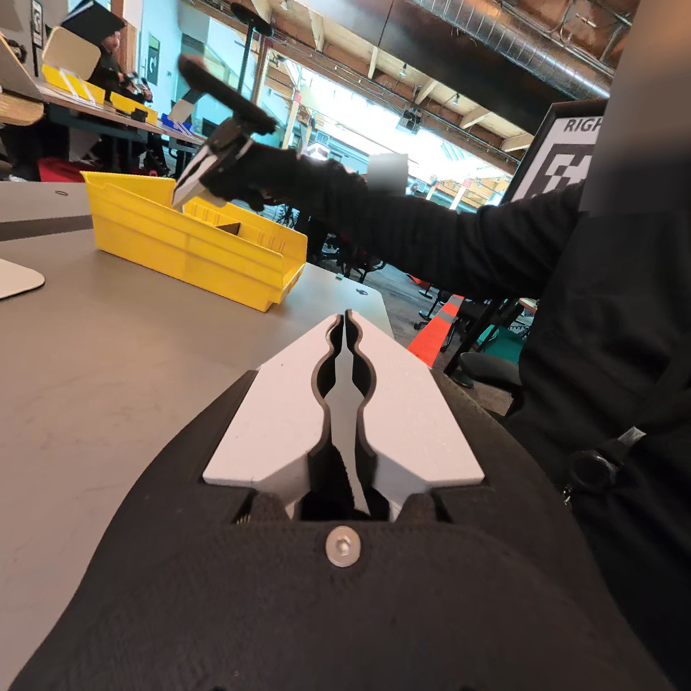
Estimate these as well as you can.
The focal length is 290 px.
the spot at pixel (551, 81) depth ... 3.116 metres
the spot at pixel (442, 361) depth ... 2.546 metres
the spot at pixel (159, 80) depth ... 4.871 metres
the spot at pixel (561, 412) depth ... 0.297 metres
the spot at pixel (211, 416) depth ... 0.079 metres
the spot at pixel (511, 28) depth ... 2.833 metres
